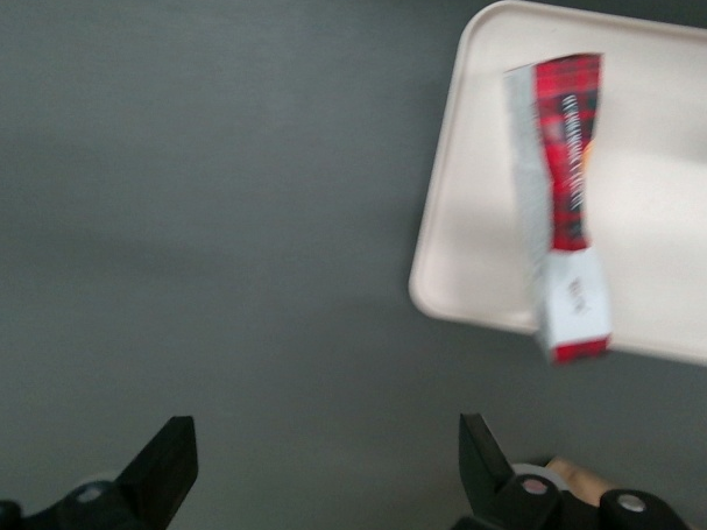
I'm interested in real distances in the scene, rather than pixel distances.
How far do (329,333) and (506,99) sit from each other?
263mm

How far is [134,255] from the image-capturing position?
1.440 feet

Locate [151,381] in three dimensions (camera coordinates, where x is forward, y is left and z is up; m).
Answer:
(0.482, 0.216, -0.125)

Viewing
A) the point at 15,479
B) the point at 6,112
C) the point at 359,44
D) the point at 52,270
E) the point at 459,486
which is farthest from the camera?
the point at 15,479

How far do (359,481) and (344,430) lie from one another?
70 mm

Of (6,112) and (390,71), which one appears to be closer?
(390,71)

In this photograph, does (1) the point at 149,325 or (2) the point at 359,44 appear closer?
(2) the point at 359,44

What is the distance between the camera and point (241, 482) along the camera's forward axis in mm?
515

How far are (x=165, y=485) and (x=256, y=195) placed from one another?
314 millimetres

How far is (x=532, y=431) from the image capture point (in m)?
0.461

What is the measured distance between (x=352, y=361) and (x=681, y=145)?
0.343 m

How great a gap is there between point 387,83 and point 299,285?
197 millimetres

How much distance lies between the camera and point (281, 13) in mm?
364

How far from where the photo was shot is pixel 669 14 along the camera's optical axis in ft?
1.116

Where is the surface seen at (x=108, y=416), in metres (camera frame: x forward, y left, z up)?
(0.502, 0.273, -0.170)

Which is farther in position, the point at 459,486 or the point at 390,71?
the point at 459,486

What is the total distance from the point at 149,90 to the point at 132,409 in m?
0.334

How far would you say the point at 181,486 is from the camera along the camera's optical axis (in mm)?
135

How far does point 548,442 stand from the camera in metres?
0.463

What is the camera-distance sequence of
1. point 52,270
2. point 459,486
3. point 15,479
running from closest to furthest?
point 52,270 → point 459,486 → point 15,479

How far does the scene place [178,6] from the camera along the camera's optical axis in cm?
36.9

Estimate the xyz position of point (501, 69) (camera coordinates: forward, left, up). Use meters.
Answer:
(0.359, -0.118, 0.156)

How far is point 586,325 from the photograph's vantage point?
16.02 inches
